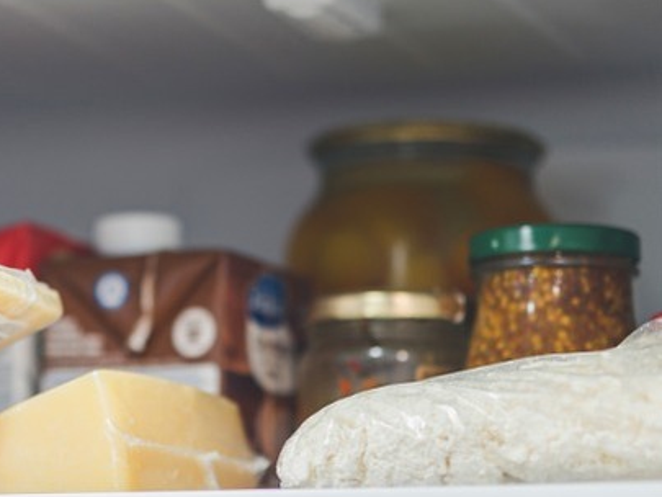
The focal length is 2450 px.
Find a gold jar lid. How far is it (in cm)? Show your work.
Position in the image: (425, 141)
Endpoints: (313, 141), (541, 143)
Apparent size = √((541 - 313)² + (143 - 141)²) = 228 px
Real size ≈ 9.8 cm
Distance from the camera = focal length × real size / apparent size = 2450 × 9.8 / 228 = 105.3 cm
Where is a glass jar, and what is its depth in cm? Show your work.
Position in the image: (409, 205)
Endpoints: (288, 250), (540, 152)
Apparent size = √((540 - 288)² + (250 - 152)²) = 270 px
Real size ≈ 11.6 cm
Distance from the camera = focal length × real size / apparent size = 2450 × 11.6 / 270 = 105.3 cm
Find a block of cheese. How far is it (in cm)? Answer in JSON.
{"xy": [89, 445], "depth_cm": 88.8}
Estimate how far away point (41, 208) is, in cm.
124.4
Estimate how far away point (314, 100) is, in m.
1.167
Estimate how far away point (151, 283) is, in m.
1.016
